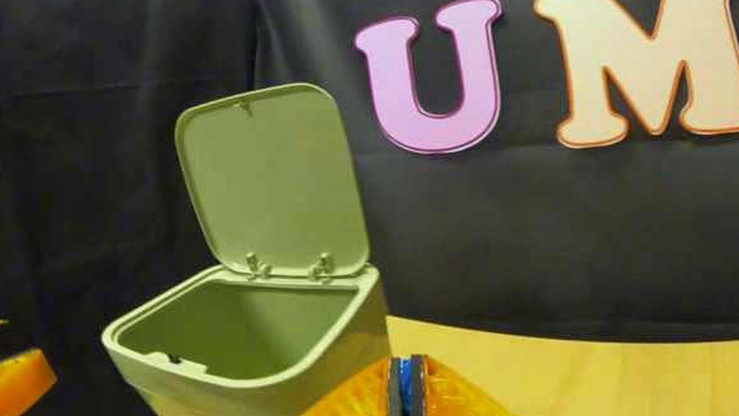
Give the depth of the spot at pixel (402,412) relative to the camera.
[1] 22 cm [2] 47 cm [3] 10 cm
Answer: 3
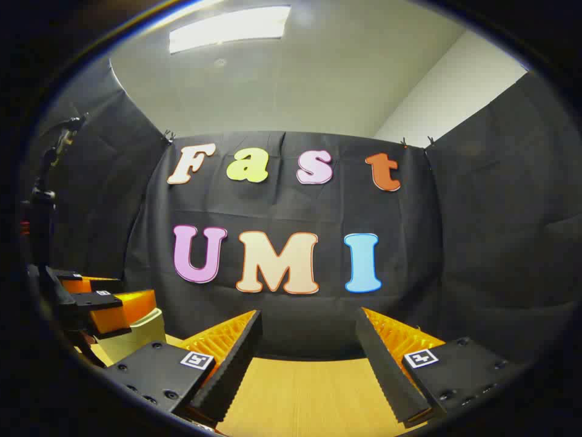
Give the depth of the spot at pixel (325,102) relative to the camera.
[1] 62 cm [2] 109 cm [3] 190 cm
Answer: 3
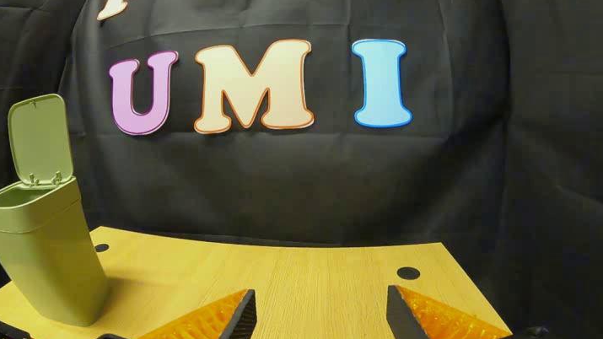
Give the depth of the spot at pixel (270,331) relative to the camera.
[1] 4 cm [2] 18 cm [3] 40 cm [4] 8 cm
Answer: 3
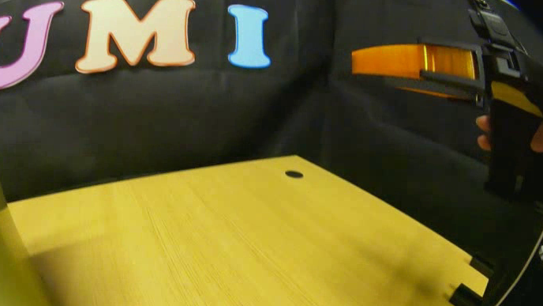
Give the depth of the spot at pixel (75,185) relative to the camera.
[1] 87 cm [2] 137 cm [3] 56 cm [4] 215 cm
Answer: 3
